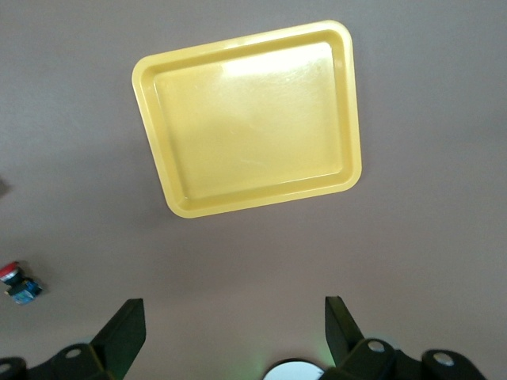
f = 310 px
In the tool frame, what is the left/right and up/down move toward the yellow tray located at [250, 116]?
Right: 0.6 cm, up: 14.2 cm

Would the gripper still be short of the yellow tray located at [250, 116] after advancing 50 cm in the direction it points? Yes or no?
No

